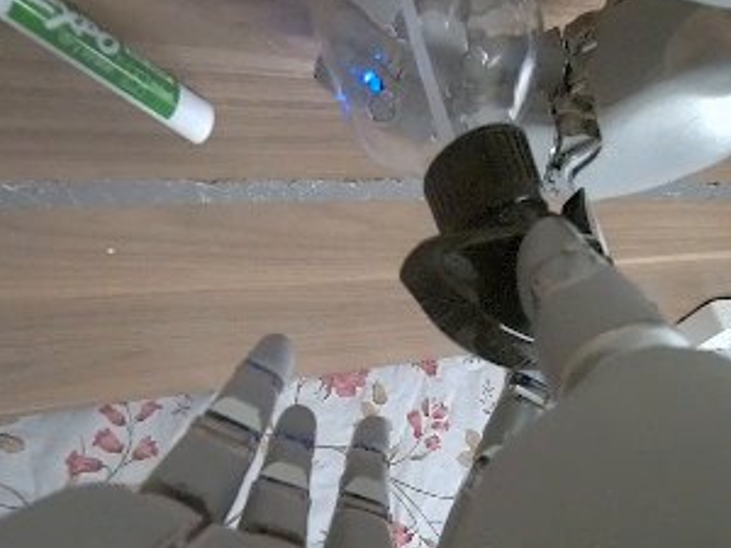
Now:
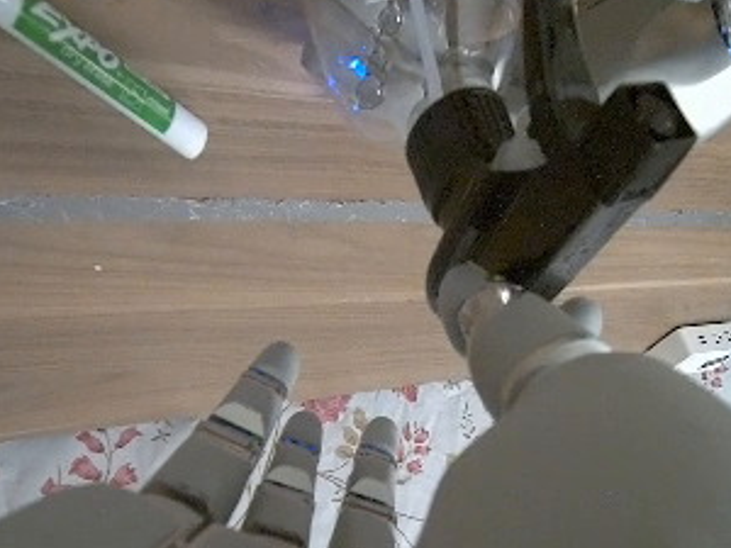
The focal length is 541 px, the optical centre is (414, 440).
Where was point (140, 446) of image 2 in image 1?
[160, 419]
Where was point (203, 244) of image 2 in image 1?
[215, 226]
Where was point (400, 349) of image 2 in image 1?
[418, 325]
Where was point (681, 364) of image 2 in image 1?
[712, 339]
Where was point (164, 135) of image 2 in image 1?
[169, 120]
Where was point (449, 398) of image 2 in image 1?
[469, 372]
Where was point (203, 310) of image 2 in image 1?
[217, 290]
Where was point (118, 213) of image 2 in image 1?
[127, 196]
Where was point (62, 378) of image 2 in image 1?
[81, 356]
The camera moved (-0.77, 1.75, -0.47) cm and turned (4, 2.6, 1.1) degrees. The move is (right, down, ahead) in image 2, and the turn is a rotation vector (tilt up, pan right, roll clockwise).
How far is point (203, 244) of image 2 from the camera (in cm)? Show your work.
Match in image 1: (215, 226)
Lens distortion: small, but non-square pixels can throw off triangulation
Estimated depth ~ 34.2 cm
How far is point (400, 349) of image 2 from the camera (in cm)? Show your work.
Match in image 1: (418, 325)
Lens distortion: small, but non-square pixels can throw off triangulation
Estimated depth ~ 55.9 cm
